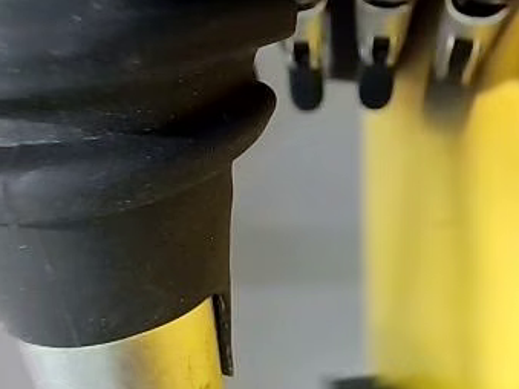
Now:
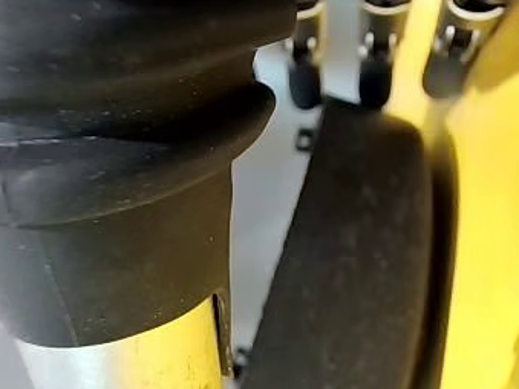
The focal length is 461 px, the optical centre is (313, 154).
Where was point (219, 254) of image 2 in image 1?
on the gripper
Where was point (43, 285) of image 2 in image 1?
on the gripper
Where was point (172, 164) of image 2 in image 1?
on the gripper
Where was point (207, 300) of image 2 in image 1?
on the gripper
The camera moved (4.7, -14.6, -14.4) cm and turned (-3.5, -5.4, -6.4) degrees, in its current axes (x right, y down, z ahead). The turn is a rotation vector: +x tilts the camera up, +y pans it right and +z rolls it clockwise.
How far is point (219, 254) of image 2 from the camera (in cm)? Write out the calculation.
Same point in image 1: it moves with the camera, so can't triangulate
Depth ≈ 7.6 cm
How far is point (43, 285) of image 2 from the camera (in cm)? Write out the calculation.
Same point in image 1: it moves with the camera, so can't triangulate
Depth ≈ 6.2 cm
